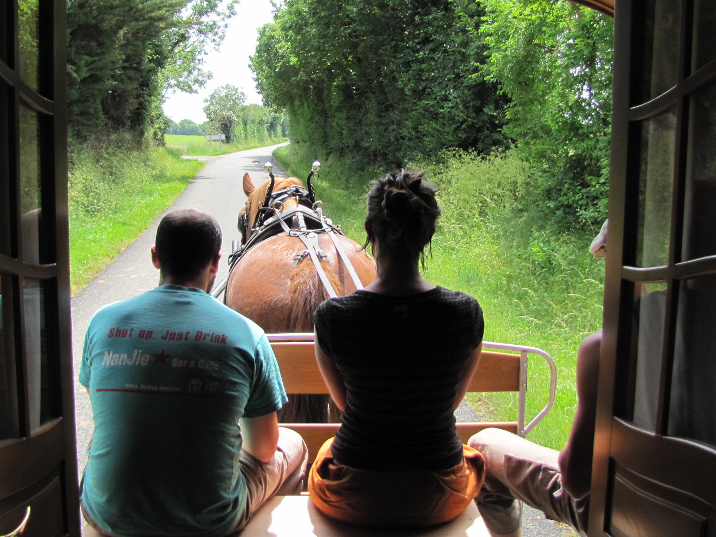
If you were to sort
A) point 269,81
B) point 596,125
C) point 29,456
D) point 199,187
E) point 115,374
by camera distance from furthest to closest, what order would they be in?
point 269,81 > point 199,187 > point 596,125 > point 115,374 > point 29,456

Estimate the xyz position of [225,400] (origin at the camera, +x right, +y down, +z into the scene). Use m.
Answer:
(-0.38, 0.38, 1.86)

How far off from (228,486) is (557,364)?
4382 mm

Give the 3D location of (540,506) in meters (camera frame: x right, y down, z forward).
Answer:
(0.65, 0.85, 2.40)

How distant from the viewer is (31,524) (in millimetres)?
1538

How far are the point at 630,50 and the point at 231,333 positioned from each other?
1383 mm

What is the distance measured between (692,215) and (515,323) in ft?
16.8

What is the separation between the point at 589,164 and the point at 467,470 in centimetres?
854

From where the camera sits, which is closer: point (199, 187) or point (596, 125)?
point (596, 125)

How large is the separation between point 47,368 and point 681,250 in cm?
166

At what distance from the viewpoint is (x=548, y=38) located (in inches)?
395

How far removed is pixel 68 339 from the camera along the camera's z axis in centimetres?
174

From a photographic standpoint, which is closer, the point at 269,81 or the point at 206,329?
the point at 206,329

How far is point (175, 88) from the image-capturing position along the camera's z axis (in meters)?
26.6

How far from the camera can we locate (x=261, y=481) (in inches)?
85.1

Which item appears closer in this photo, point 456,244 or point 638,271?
point 638,271

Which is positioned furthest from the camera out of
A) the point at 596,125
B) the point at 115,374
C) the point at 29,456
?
the point at 596,125

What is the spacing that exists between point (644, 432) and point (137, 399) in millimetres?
1360

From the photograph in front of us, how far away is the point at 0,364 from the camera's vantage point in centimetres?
146

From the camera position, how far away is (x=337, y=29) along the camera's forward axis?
18650 millimetres

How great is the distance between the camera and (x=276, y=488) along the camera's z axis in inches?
89.2

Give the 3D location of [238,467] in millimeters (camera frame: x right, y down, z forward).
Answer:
(-370, 612, 1999)

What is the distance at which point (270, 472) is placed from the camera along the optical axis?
2.24 m
